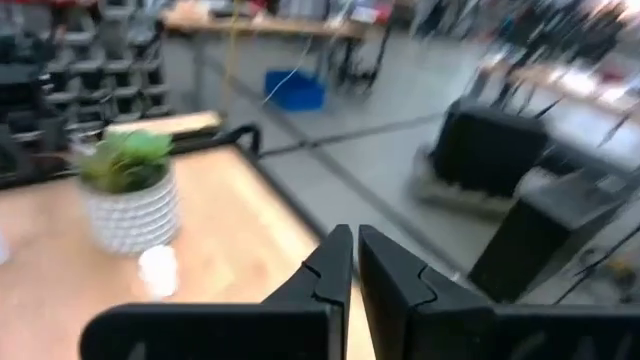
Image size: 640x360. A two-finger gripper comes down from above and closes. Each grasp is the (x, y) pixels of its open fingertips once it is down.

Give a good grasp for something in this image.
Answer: [[135, 277], [182, 264]]

